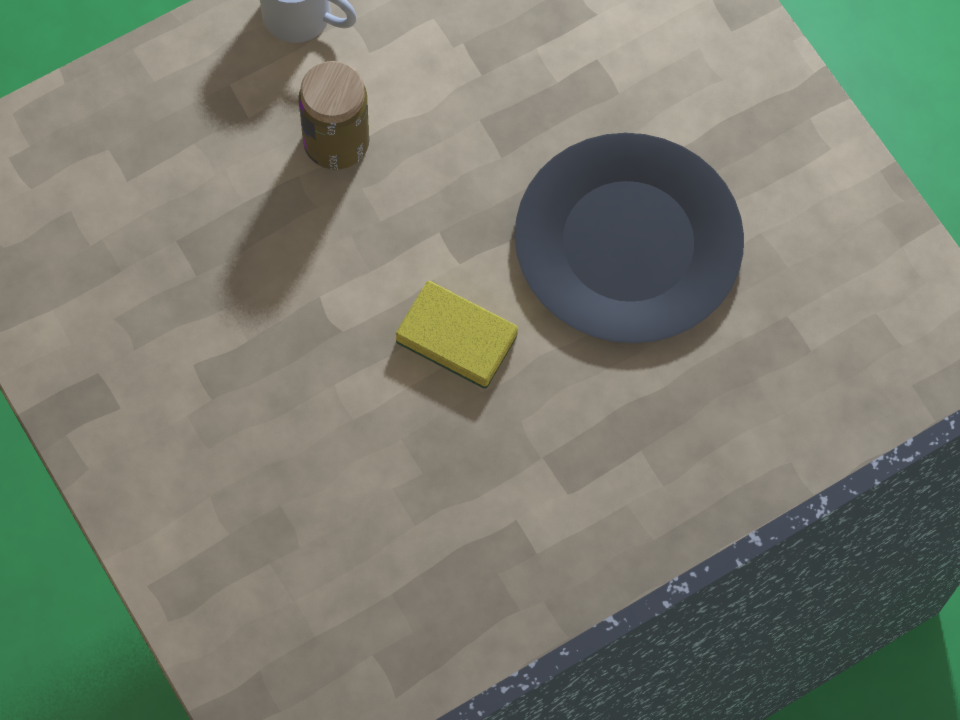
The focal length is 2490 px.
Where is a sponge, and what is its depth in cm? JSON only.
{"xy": [456, 334], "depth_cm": 246.7}
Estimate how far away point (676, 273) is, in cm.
251.7
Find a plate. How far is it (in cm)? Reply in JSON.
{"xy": [629, 237], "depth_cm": 253.0}
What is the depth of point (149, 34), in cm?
260.7
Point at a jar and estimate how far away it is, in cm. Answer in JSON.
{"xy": [334, 115], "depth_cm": 244.5}
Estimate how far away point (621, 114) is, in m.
2.585
